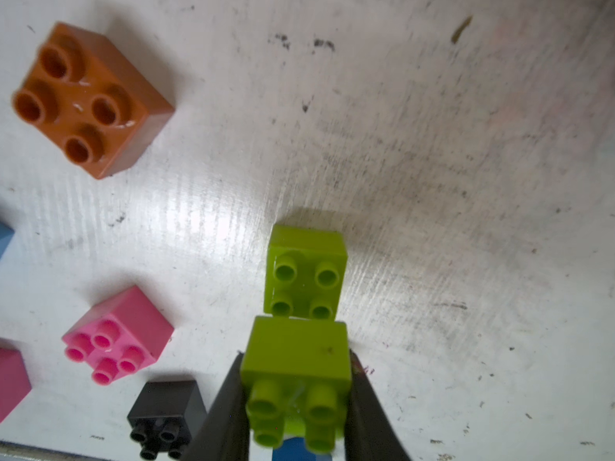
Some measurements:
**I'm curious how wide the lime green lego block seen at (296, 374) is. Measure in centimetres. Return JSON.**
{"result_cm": 3.2}

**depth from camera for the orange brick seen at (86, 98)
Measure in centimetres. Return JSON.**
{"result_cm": 8.3}

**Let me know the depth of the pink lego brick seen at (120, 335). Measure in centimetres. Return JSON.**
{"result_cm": 11.8}

